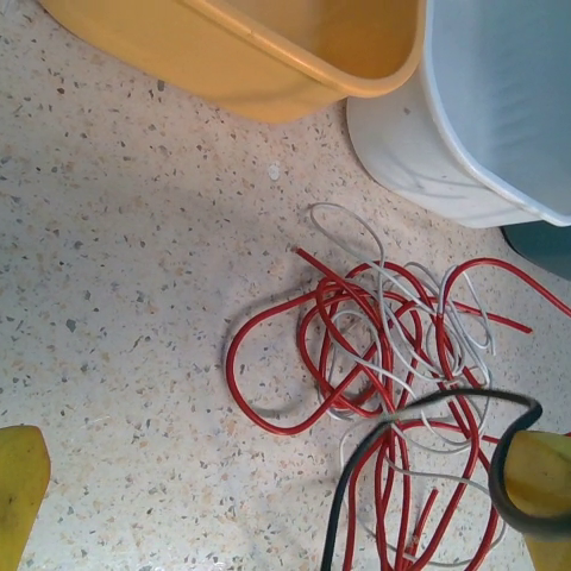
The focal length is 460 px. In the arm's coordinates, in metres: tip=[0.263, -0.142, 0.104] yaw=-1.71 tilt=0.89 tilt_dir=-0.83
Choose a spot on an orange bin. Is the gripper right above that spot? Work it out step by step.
Orange bin: pixel (273, 60)
Going straight down, the gripper lands at: (116, 414)
Error right in the image: about 0.024 m
Error up in the image: about 0.116 m
Image right, in the arm's axes = (cos(yaw), sin(yaw)) = (cos(-1.71), sin(-1.71)) = (-0.139, -0.990)
Image up, in the arm's axes = (-sin(yaw), cos(yaw)) = (0.990, -0.139)
Move = error right * image right + error up * image up = 0.024 * (-0.139, -0.990) + 0.116 * (0.990, -0.139) = (0.112, -0.040) m
New position = tip + move = (0.263, -0.142) + (0.112, -0.040) = (0.375, -0.182) m
Length of the move = sqrt(0.112^2 + (-0.040)^2) = 0.119 m
Lined up (within 0.02 m)? 0.119 >= 0.02, so no
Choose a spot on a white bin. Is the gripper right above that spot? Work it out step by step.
White bin: pixel (484, 139)
Going straight down, the gripper lands at: (116, 414)
Error right in the image: about 0.247 m
Error up in the image: about 0.177 m
Image right, in the arm's axes = (cos(yaw), sin(yaw)) = (cos(-1.71), sin(-1.71)) = (-0.139, -0.990)
Image up, in the arm's axes = (-sin(yaw), cos(yaw)) = (0.990, -0.139)
Move = error right * image right + error up * image up = 0.247 * (-0.139, -0.990) + 0.177 * (0.990, -0.139) = (0.141, -0.269) m
New position = tip + move = (0.263, -0.142) + (0.141, -0.269) = (0.404, -0.411) m
Length of the move = sqrt(0.141^2 + (-0.269)^2) = 0.304 m
Lined up (within 0.02 m)? 0.304 >= 0.02, so no
